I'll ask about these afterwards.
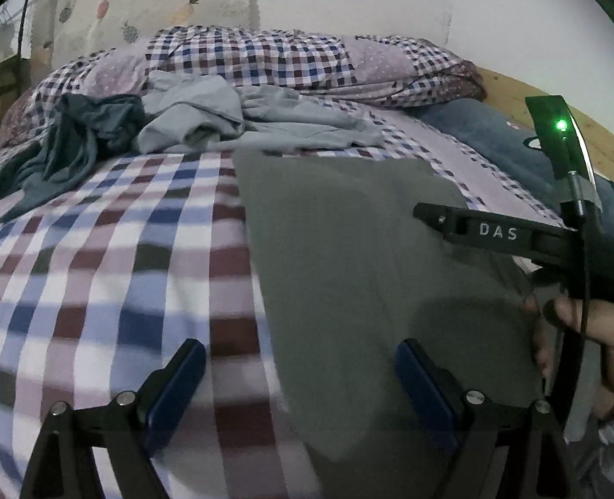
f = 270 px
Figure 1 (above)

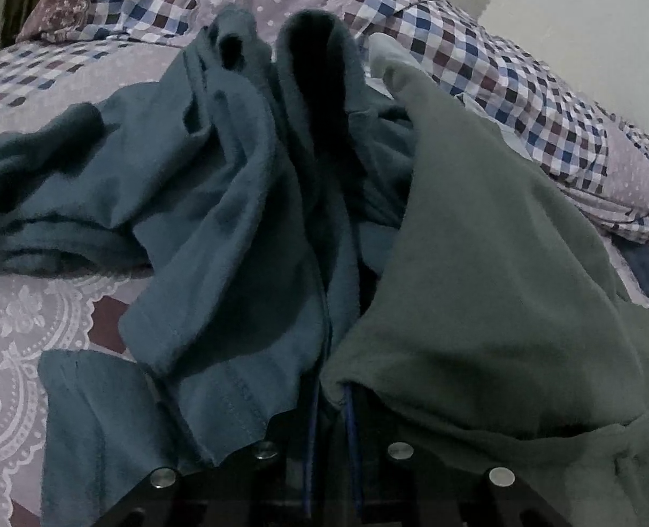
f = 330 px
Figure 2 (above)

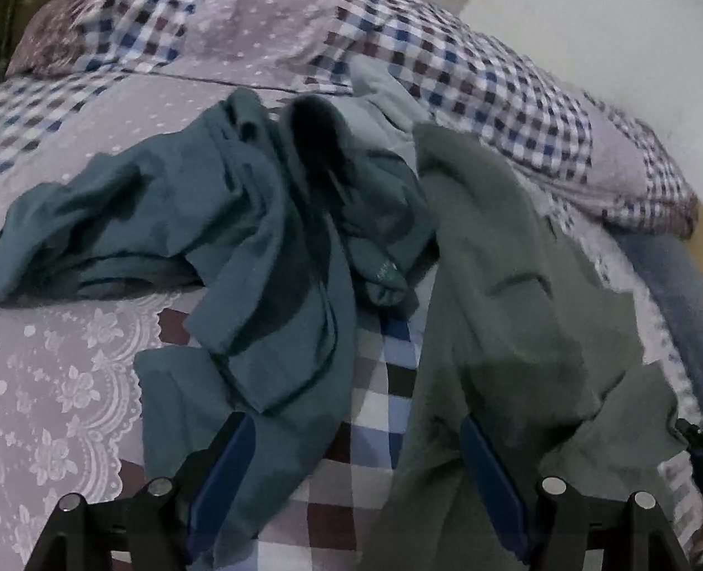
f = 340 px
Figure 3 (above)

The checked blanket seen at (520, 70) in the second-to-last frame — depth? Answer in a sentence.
That's 18.6 inches.
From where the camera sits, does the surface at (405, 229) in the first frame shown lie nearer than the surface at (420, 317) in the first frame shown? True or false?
False
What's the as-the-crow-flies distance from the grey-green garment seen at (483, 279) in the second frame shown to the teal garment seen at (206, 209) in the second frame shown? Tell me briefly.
Around 3.9 inches, point to point.
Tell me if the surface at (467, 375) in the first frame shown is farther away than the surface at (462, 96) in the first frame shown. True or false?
False
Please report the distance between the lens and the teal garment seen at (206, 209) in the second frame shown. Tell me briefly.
Somewhere near 4.3 inches.
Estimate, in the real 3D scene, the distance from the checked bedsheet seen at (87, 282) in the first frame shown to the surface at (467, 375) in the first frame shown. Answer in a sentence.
That's roughly 8.7 inches.
